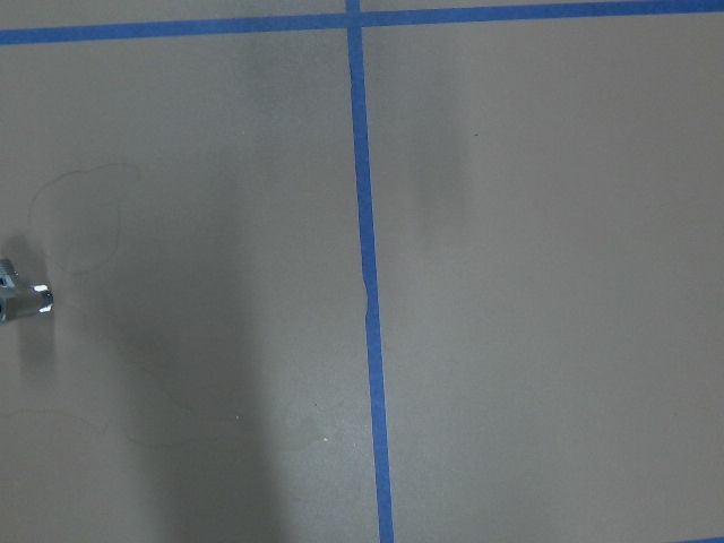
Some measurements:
Prompt: What's the distance from my viewpoint to the spot at (481,238) (cm)?
Response: 37.3

Prompt: From the camera, how far is the spot at (192,516) (cm)?
Response: 36.9

Prompt: What is the distance between the camera and the spot at (559,351) (cm)?
Response: 37.9

Prompt: Let me know the depth of the spot at (433,183). [cm]
Response: 36.9

